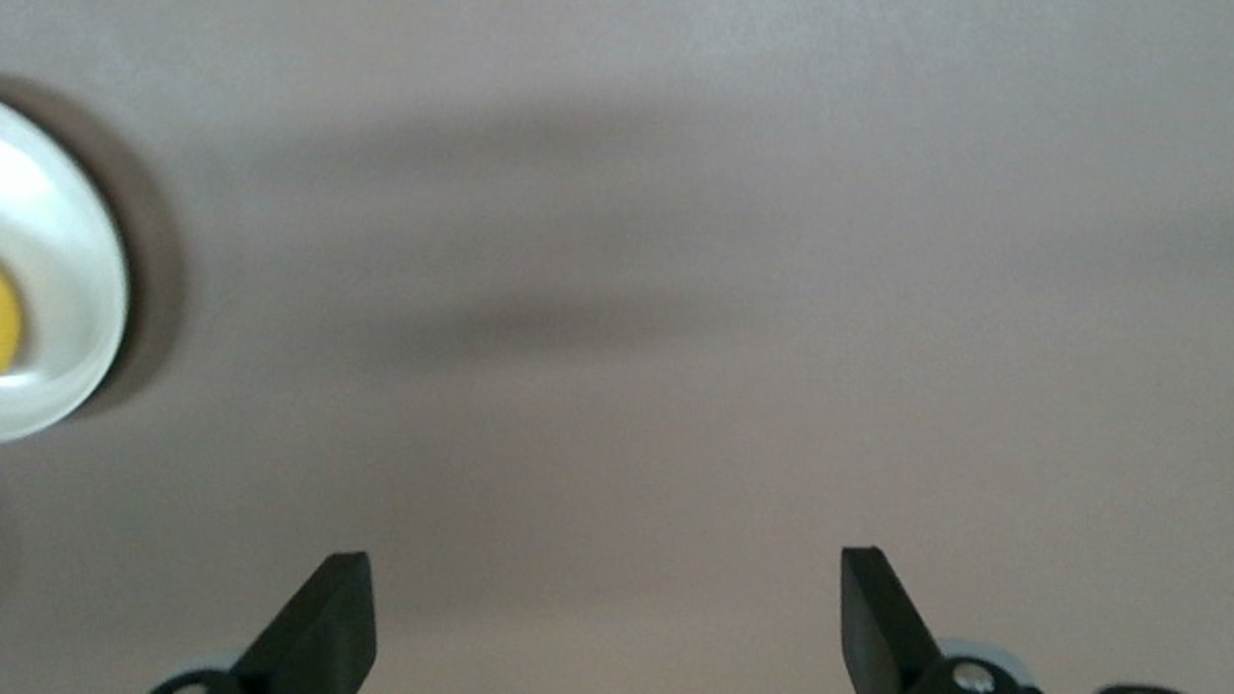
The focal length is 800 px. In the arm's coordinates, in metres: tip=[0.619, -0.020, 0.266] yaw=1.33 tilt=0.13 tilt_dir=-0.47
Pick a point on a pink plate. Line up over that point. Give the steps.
Pink plate: at (62, 288)
Where the gripper would land: (652, 257)
Offset right in the image ≈ -0.324 m
Offset up in the image ≈ -0.015 m
Image right, in the arm's axes = (cos(yaw), sin(yaw)) = (cos(1.33), sin(1.33)) = (0.238, 0.971)
Image up, in the arm's axes = (-sin(yaw), cos(yaw)) = (-0.971, 0.238)
Move = offset right × image right + offset up × image up = -0.324 × (0.238, 0.971) + (-0.015) × (-0.971, 0.238) = (-0.063, -0.318) m
Goal = tip + move = (0.619, -0.020) + (-0.063, -0.318) = (0.556, -0.338) m
Length of the move = √((-0.063)² + (-0.318)²) = 0.324 m
Already lined up (within 0.02 m)? 0.324 ≥ 0.02, so no
